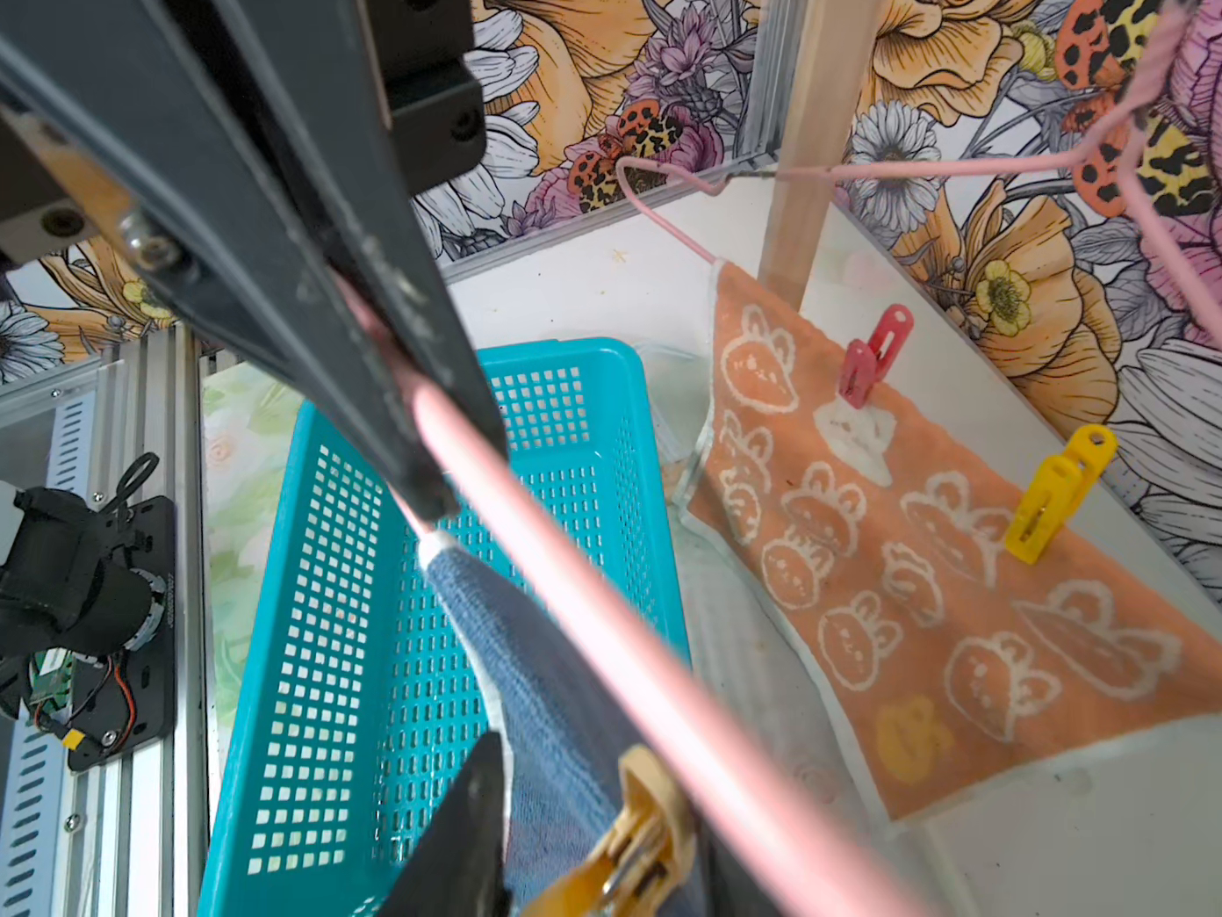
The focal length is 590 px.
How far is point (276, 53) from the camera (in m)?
0.061
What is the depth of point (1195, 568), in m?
0.452
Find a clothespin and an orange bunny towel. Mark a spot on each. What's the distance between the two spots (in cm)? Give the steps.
Clothespin: pixel (1071, 472), depth: about 19.7 cm
Orange bunny towel: pixel (989, 662), depth: about 29.3 cm
Difference across the image: about 10.3 cm
Depth difference = 29.3 - 19.7 = 9.6 cm
Straight-line distance = sqrt(difference across the image^2 + depth difference^2) = sqrt(10.3^2 + 9.6^2) = 14.1 cm
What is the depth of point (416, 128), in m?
0.119
